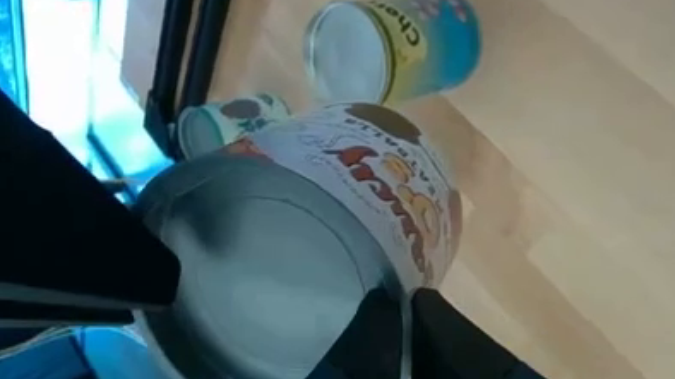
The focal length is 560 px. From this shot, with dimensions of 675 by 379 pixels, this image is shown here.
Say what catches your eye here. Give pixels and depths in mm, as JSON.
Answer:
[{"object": "white-and-orange label", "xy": [393, 203], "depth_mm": 111}]

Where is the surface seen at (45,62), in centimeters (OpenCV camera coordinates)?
(-162.7, -70.3, 313.0)

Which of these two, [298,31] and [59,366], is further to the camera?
[59,366]

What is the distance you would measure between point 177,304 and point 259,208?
0.033 metres

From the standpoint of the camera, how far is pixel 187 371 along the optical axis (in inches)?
4.98

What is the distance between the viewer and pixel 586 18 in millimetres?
320

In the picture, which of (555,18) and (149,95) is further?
(149,95)

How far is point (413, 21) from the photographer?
0.333 meters

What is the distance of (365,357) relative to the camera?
74 mm

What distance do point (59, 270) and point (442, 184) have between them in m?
0.085

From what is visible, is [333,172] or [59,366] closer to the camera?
[333,172]

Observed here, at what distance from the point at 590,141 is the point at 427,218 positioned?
0.853 feet

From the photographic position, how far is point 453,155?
0.416 meters

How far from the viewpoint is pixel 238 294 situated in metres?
0.127

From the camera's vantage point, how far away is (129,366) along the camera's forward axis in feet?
12.120

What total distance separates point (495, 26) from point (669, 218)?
159 millimetres

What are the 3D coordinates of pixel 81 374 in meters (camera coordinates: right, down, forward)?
(-1.928, 1.395, 4.115)

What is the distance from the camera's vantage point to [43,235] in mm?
97
